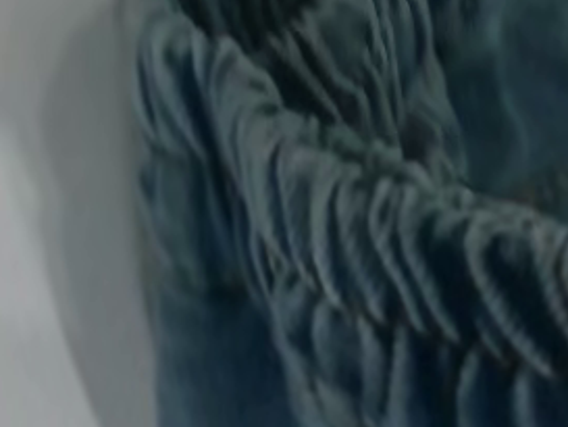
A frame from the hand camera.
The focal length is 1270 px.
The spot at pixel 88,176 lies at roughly 24.7 cm from the camera.
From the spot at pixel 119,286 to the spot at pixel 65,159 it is 3.0 cm.
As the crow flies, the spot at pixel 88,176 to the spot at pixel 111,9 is 3.2 cm.
